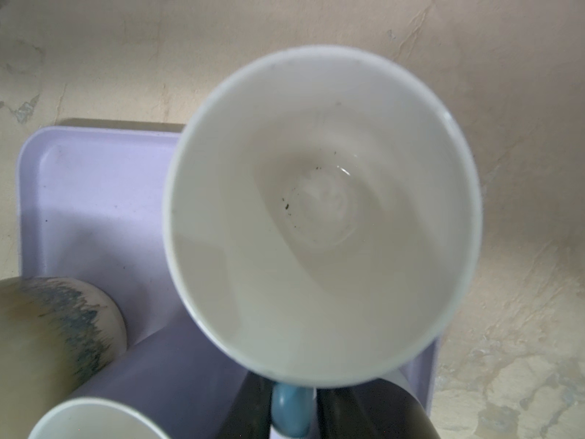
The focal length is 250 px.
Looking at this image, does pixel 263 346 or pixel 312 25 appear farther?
pixel 312 25

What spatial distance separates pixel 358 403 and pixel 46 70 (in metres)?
0.286

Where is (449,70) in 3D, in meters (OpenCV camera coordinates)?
(0.097, -0.086, 0.150)

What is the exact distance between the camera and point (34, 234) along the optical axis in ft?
0.652

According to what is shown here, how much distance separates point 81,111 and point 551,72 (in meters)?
0.318

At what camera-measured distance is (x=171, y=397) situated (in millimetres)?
109

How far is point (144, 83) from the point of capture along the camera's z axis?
18.0 centimetres

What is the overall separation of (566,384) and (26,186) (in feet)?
1.308

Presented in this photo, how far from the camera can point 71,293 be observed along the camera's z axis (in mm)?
157

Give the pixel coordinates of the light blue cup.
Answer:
(321, 212)

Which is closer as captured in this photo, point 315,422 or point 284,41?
point 315,422

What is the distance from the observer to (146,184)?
0.184m

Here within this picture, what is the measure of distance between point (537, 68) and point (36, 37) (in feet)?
1.143

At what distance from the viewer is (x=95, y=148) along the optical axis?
0.187 metres

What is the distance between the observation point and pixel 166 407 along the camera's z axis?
0.105 m

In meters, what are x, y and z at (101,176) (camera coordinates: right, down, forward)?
(-0.145, -0.031, 0.189)

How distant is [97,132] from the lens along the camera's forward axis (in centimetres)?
17.6
